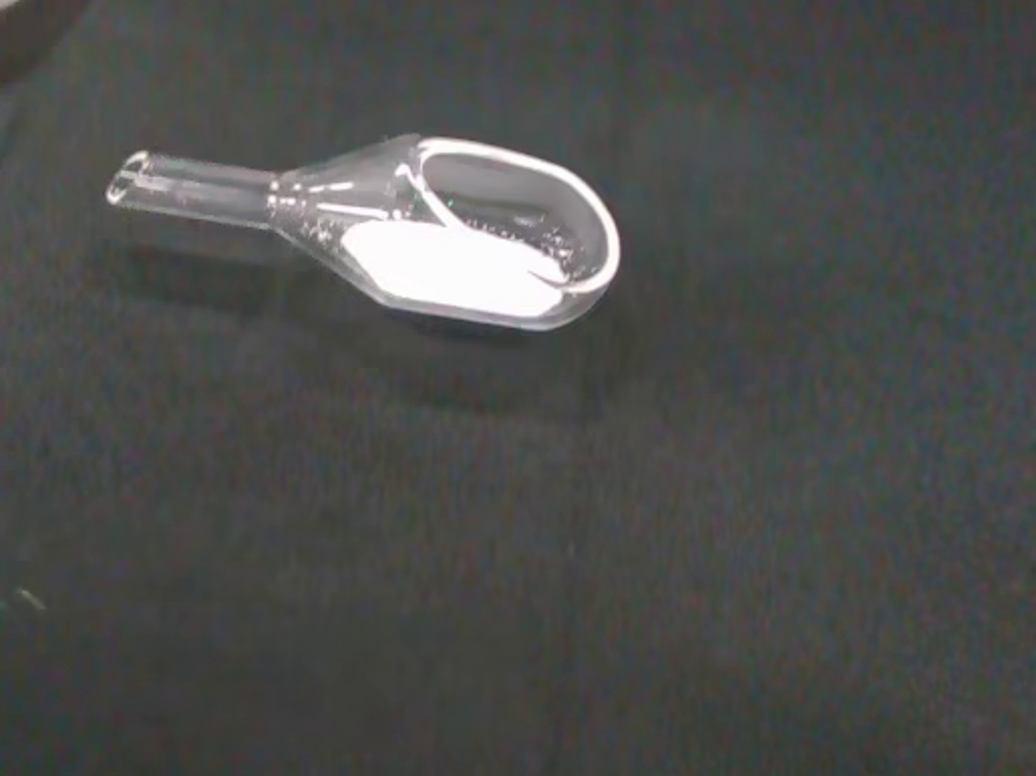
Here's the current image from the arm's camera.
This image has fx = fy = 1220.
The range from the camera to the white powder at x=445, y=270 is 10.3 in.
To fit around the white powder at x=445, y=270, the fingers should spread 0.6 in.
